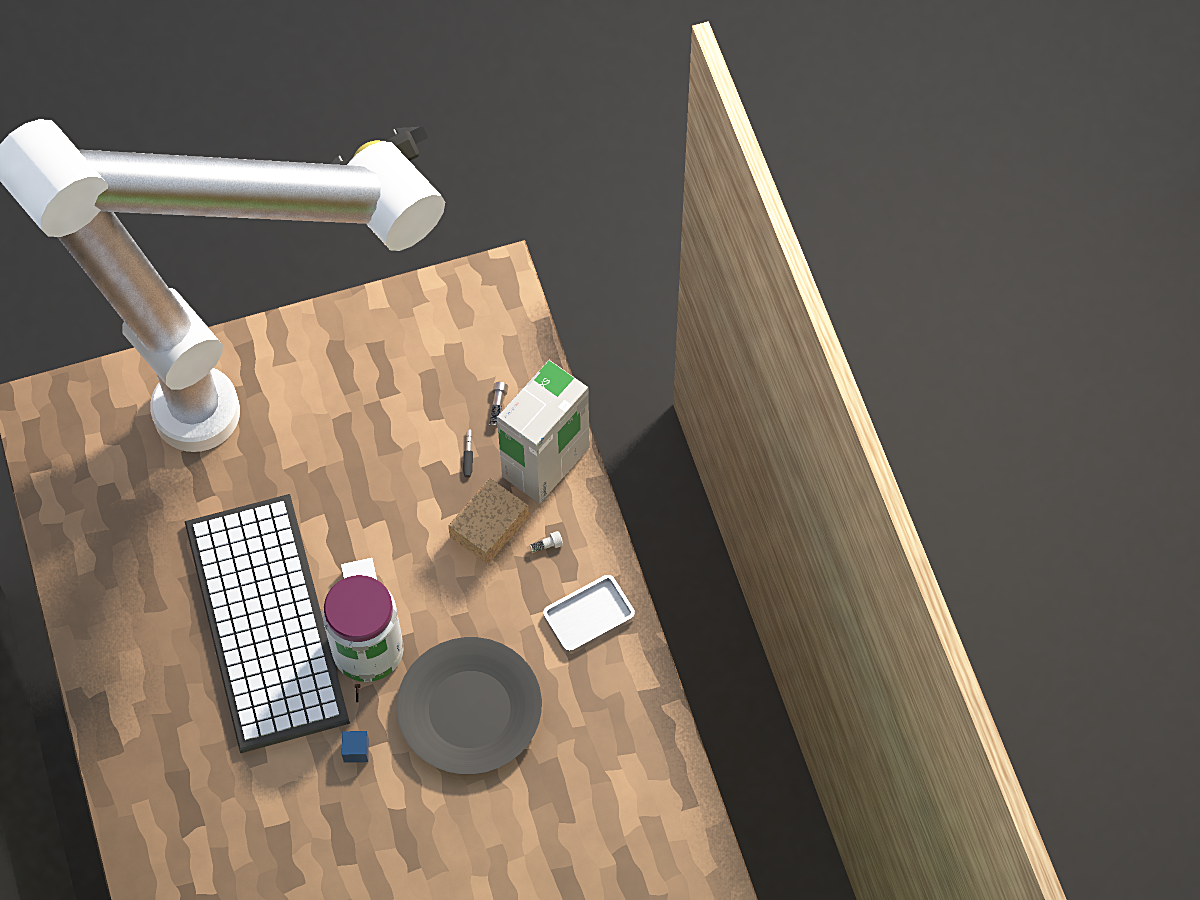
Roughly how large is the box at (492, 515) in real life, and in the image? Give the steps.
True size ≈ 8.5 cm
Edges: (465, 547), (511, 494)
Size in pixels = sqrt((511 - 465)^2 + (547 - 494)^2) = 70 px
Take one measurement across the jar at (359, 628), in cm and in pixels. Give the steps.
True size ≈ 8.2 cm
Edges: (327, 635), (398, 621)
Size in pixels = sqrt((398 - 327)^2 + (635 - 621)^2) = 72 px
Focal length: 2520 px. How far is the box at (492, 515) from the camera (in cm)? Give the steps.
Distance = focal length * true size / size in pixels = 2520 * 8.5 / 70 = 306.0 cm
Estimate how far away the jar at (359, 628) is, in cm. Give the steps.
Distance = focal length * true size / size in pixels = 2520 * 8.2 / 72 = 287.0 cm
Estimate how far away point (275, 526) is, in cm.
301.6
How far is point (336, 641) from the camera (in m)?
2.845
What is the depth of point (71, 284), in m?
3.881
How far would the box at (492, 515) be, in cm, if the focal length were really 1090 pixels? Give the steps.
Distance = focal length * true size / size in pixels = 1090 * 8.5 / 70 = 132.4 cm
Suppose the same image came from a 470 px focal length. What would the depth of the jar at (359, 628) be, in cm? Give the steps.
Distance = focal length * true size / size in pixels = 470 * 8.2 / 72 = 53.5 cm
